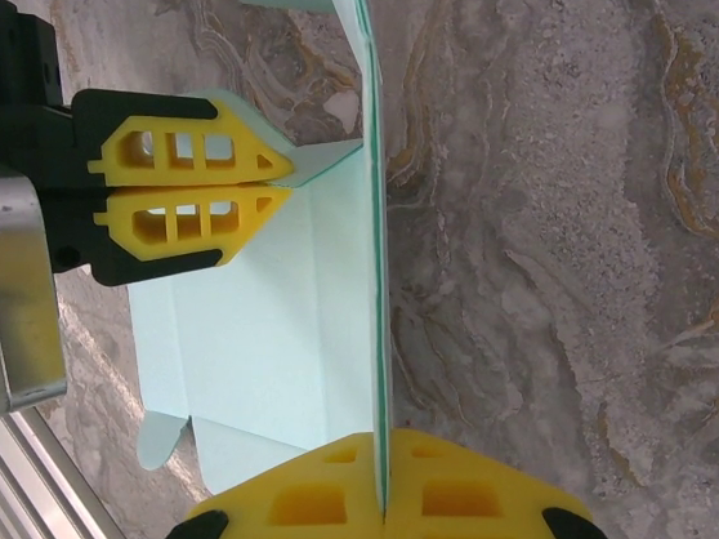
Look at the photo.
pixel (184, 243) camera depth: 0.159 metres
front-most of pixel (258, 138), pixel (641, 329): Pixel (258, 138)
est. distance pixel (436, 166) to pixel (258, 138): 0.105 metres
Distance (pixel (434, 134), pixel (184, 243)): 0.136 metres
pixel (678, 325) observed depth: 0.211 metres
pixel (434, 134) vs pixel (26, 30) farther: Pixel (434, 134)
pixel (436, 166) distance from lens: 0.244 metres
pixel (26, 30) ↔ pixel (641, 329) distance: 0.253 metres
